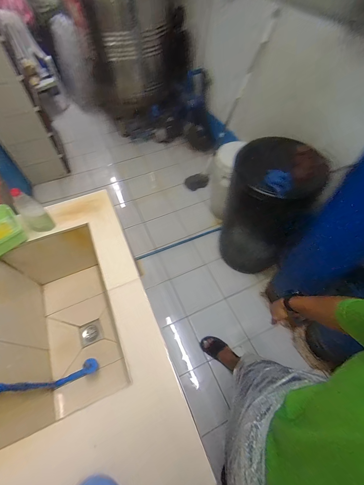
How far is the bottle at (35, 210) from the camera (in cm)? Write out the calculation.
Endpoints: (14, 188), (47, 231)
True span ≈ 22.1 cm
Span in the image = √((47 − 14)² + (231 − 188)²) = 54 px
Focal length ≈ 220 px
Distance = focal length × true span / span in the image = 220 × 22.1 / 54 = 90.0 cm
